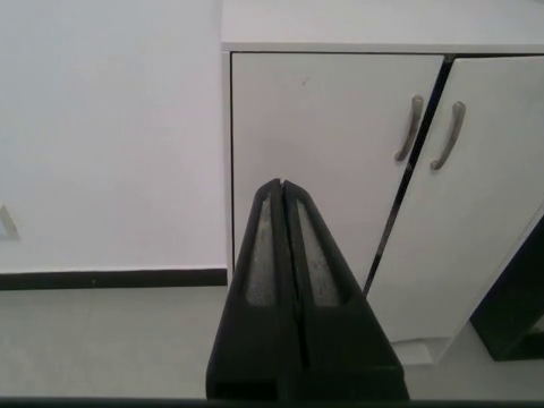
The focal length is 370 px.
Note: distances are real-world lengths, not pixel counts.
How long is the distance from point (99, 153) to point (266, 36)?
20.69 inches

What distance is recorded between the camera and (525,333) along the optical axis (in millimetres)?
855

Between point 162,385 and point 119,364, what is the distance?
126 mm

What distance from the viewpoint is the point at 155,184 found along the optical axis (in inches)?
33.17

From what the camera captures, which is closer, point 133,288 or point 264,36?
point 264,36

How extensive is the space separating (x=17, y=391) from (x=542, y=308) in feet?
3.726

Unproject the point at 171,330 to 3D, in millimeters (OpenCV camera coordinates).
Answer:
(-269, 336, 969)

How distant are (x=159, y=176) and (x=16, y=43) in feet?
1.163

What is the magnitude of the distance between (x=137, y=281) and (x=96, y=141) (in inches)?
17.56

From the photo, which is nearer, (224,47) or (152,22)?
(224,47)

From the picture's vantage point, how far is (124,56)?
0.663 metres

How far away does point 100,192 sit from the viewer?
2.766 ft

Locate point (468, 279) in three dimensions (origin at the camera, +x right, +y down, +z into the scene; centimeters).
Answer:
(37.1, 14.3, 72.4)

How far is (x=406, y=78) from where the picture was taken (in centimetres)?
44.9

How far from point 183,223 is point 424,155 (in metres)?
0.605

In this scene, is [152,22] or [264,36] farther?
[152,22]

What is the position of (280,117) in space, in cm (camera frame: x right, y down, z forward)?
(0.9, -10.6, 45.8)

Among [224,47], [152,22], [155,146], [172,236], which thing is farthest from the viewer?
[172,236]

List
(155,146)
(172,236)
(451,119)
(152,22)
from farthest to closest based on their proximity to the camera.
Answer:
(172,236) → (155,146) → (152,22) → (451,119)

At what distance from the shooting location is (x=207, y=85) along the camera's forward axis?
2.335ft

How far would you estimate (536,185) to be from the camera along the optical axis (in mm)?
584

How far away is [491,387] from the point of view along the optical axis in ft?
3.076

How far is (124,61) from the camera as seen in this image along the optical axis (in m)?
0.670
